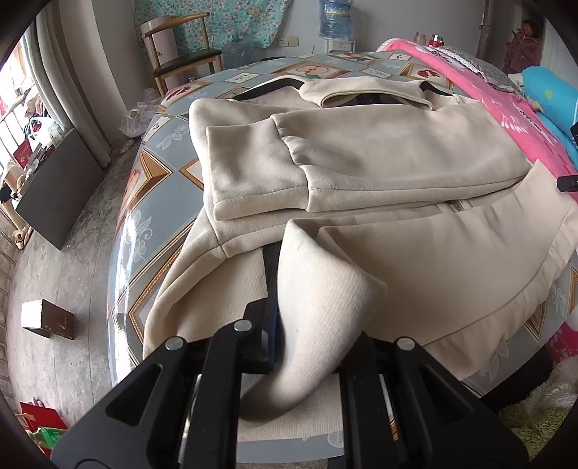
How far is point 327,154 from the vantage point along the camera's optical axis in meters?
0.18

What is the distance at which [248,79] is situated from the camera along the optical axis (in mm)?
364

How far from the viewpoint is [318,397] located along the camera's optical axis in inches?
3.98

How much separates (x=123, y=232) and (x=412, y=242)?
0.26 metres

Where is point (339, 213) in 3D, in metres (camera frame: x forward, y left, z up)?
(0.151, -0.034, 0.011)

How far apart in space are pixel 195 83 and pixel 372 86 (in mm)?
396

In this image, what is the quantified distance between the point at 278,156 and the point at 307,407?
179 mm

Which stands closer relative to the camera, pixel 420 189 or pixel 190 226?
pixel 420 189

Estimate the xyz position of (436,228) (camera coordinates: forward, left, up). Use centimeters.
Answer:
(13.9, -10.8, 0.1)

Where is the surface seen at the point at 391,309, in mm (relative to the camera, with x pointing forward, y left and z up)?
(117, -61, -48)

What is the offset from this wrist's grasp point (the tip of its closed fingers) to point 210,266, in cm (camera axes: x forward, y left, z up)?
(0.8, 5.3, 1.0)

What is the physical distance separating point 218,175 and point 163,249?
7.6cm

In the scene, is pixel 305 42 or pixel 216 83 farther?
pixel 305 42

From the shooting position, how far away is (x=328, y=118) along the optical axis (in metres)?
0.22

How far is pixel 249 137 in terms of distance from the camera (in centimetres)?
19.3

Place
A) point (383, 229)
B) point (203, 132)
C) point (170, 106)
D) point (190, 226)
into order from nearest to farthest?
point (383, 229) < point (190, 226) < point (203, 132) < point (170, 106)

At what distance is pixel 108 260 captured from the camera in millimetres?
693

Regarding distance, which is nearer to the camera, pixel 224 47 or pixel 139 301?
pixel 139 301

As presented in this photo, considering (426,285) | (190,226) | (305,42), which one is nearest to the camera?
(426,285)

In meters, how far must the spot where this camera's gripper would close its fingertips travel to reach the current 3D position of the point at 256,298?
0.02

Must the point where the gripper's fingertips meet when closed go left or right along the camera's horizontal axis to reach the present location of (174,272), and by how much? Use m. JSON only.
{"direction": "left", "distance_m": 0.074}

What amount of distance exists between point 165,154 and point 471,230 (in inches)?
13.08

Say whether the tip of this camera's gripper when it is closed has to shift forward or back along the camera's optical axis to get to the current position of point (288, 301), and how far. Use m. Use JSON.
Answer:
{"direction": "back", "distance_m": 0.045}

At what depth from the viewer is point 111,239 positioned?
749 mm

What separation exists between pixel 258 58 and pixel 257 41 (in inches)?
6.42

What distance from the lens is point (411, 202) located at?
0.15 metres

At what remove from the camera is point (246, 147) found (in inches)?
7.27
